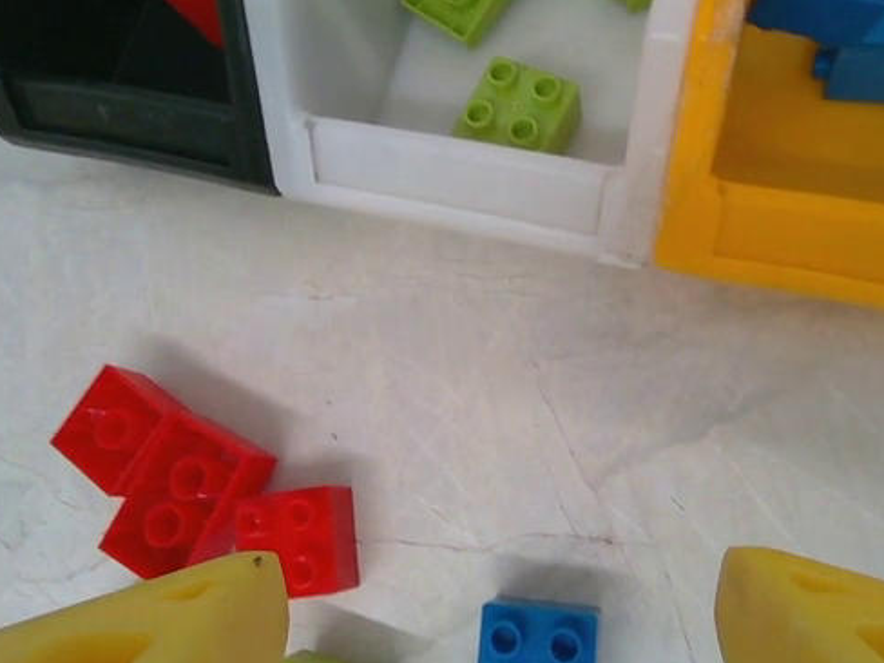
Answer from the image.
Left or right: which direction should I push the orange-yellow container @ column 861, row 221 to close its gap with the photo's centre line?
left
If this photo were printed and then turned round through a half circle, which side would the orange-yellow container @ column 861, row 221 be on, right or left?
left
